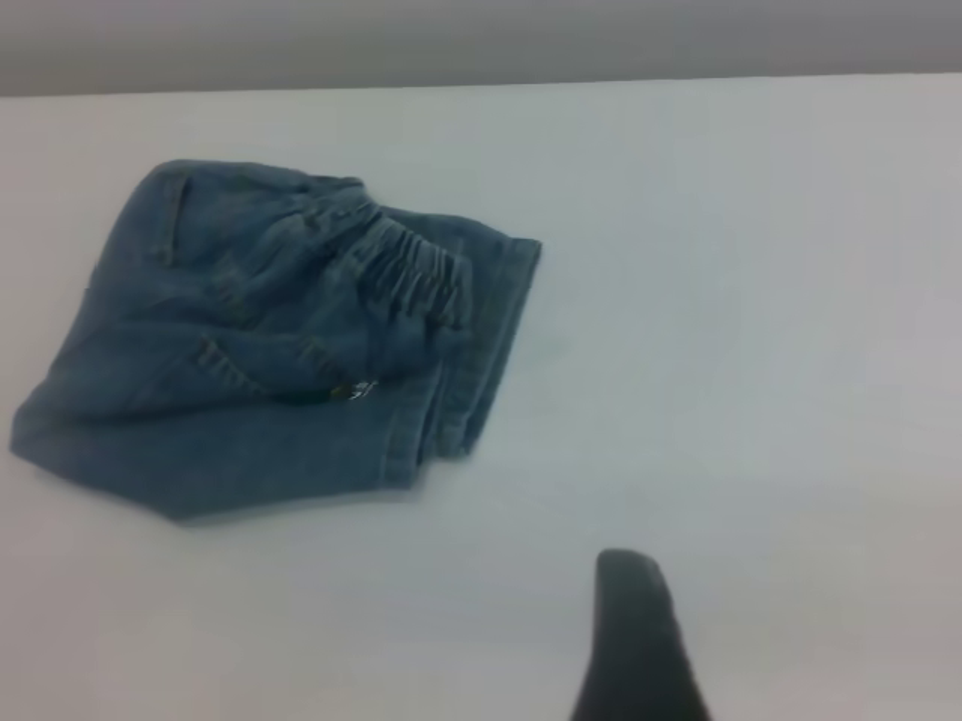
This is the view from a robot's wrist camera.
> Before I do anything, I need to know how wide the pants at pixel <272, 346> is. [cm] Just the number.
25.8
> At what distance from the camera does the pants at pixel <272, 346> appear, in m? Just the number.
0.502
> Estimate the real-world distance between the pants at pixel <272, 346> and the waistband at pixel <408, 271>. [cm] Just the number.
8.8
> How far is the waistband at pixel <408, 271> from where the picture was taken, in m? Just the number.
0.527
